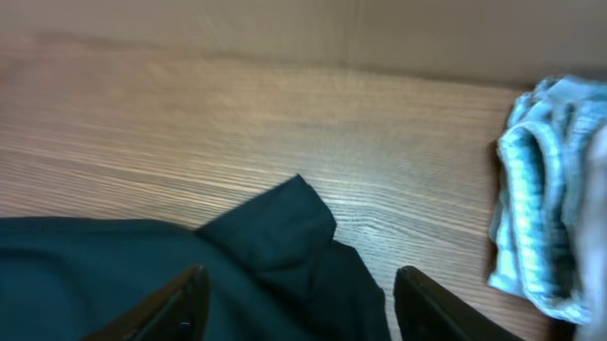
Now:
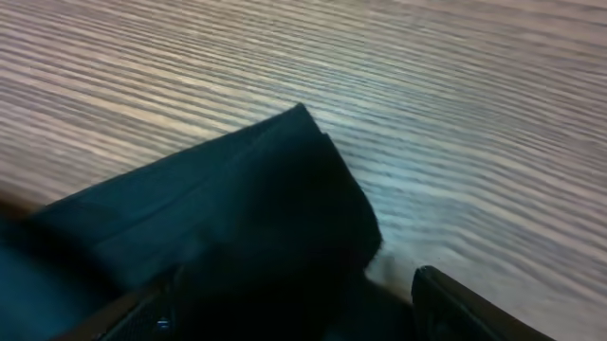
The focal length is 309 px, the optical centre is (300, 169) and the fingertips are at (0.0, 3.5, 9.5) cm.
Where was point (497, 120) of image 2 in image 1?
[382, 171]
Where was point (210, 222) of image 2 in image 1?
[264, 228]
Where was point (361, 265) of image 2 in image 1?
[330, 238]
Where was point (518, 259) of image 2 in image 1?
[397, 227]
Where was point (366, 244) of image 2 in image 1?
[331, 229]
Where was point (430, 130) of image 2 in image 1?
[354, 178]
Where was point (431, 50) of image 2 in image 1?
[350, 144]
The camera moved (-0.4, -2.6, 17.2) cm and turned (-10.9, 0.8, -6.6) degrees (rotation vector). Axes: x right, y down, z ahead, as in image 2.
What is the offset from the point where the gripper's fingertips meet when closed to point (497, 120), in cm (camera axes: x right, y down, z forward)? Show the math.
In image 1: (382, 171)
Lens distortion: small
Without the rotation = (382, 171) rotated by (10.9, -0.8, 6.6) degrees = (381, 121)
Disparity in x = 381 - 497 = -116 px
Pixels from centre = 381 - 300 = 81 px
Depth = (focal length * move right - pixels from centre * move ahead) / disparity = (309 * (-0.4) - 81 * 17.2) / (-116) = (-123.6 - 1393.2) / (-116) = -1516.8 / (-116) = 13.1 cm
Right of the camera = (x - centre x) * depth / focal length = (497 - 300) * 13.1 / 309 = 8.4 cm
Down from the camera = (y - centre y) * depth / focal length = (120 - 169) * 13.1 / 309 = -2.1 cm
From the fingertips = (right, down, depth) - fingertips = (8.4, -2.1, 13.1) - (0.0, 3.5, 9.5) = (8.4, -5.6, 3.6) cm
Between the fingers? no
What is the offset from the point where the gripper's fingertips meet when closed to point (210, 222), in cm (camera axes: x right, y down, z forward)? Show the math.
In image 1: (264, 228)
Lens distortion: small
Without the rotation = (264, 228) rotated by (10.9, -0.8, 6.6) degrees = (257, 164)
Disparity in y = 164 - 222 = -58 px
Pixels from centre = 164 - 169 = -5 px
Depth = (focal length * move down - pixels from centre * move ahead) / disparity = (309 * (-2.6) - (-5) * 17.2) / (-58) = (-803.4 - (-86)) / (-58) = -717.4 / (-58) = 12.4 cm
Right of the camera = (x - centre x) * depth / focal length = (210 - 300) * 12.4 / 309 = -3.6 cm
Down from the camera = (y - centre y) * depth / focal length = (222 - 169) * 12.4 / 309 = 2.1 cm
From the fingertips = (right, down, depth) - fingertips = (-3.6, 2.1, 12.4) - (0.0, 3.5, 9.5) = (-3.6, -1.4, 2.9) cm
Between the fingers? no
